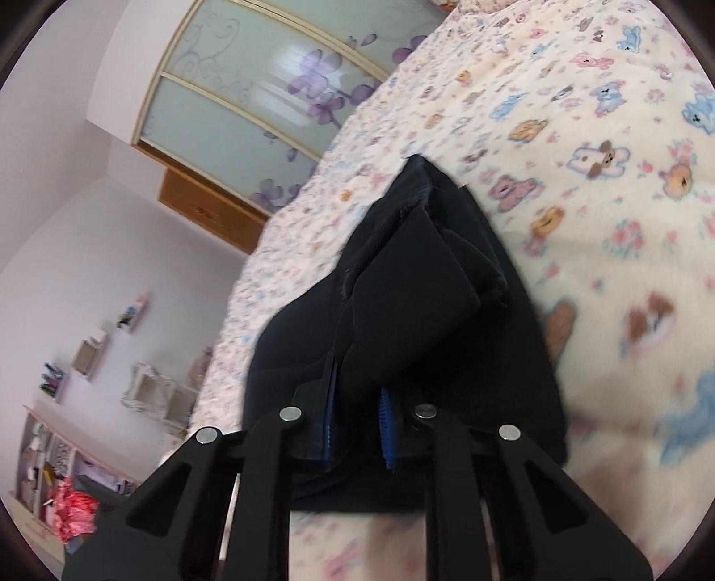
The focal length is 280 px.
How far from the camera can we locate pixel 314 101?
1.674 meters

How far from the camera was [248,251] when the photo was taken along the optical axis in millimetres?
3315

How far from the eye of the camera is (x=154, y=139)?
5.814ft

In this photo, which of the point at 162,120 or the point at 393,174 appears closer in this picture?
the point at 393,174

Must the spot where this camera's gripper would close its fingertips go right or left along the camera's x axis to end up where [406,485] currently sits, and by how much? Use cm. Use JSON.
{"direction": "right", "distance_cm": 2.4}

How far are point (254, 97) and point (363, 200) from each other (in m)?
1.992

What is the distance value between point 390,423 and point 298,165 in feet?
7.555

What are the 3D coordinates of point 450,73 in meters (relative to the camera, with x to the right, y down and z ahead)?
(0.176, -0.412, 0.378)

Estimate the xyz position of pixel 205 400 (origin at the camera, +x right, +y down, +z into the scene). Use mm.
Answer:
(-445, 320, 673)

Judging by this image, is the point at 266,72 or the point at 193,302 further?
the point at 193,302

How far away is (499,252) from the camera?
0.440 feet

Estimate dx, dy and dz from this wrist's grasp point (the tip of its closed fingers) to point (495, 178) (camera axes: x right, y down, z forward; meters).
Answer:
(0.101, -0.120, 0.044)

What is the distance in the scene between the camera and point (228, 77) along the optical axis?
4.846 ft

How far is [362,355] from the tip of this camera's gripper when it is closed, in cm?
3.1

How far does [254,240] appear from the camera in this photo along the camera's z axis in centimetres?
314.7

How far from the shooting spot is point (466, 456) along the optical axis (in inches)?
2.19

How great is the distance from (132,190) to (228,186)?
6.278 ft

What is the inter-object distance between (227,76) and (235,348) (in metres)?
2.084

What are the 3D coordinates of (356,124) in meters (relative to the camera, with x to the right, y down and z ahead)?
(-0.002, -0.646, 0.927)

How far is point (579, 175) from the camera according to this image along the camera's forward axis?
10.7 cm

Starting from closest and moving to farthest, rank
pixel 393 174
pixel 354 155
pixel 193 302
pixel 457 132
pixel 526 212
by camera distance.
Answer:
pixel 526 212 → pixel 457 132 → pixel 393 174 → pixel 354 155 → pixel 193 302

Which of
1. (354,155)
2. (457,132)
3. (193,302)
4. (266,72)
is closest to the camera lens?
(457,132)

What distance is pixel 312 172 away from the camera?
6.896 feet

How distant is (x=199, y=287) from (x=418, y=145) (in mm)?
3039

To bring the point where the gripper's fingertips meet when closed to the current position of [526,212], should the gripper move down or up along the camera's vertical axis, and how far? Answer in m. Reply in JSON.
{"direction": "up", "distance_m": 0.082}

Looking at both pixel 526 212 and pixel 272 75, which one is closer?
pixel 526 212

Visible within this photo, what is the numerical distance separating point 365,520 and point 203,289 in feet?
10.355
